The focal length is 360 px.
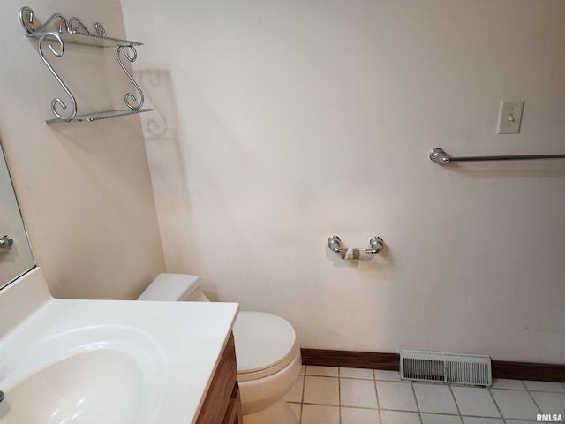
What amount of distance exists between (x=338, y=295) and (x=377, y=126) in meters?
0.79

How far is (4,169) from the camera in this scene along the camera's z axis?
35.0 inches

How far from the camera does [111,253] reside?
4.30 ft

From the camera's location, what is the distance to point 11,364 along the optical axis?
0.79m

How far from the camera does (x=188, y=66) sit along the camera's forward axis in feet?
4.75

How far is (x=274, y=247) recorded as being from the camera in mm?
1660

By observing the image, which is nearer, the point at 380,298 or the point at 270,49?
the point at 270,49

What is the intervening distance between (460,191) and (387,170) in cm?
30

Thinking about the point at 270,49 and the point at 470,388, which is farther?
the point at 470,388

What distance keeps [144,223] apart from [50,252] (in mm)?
531

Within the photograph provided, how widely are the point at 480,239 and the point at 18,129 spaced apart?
65.7 inches

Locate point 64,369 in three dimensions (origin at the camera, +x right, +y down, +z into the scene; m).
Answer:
(-0.49, 0.36, 0.81)

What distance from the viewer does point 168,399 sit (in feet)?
2.21

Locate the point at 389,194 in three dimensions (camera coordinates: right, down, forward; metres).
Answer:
(0.45, -0.07, 1.51)

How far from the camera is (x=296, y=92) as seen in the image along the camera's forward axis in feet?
4.69

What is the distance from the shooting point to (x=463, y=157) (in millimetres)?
1410

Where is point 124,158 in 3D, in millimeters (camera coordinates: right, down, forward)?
(-619, -210, 1406)

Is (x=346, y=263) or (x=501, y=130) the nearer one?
(x=501, y=130)

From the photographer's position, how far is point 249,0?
1345 mm

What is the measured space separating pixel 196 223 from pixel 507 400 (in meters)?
1.60

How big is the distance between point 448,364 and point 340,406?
1.83 feet
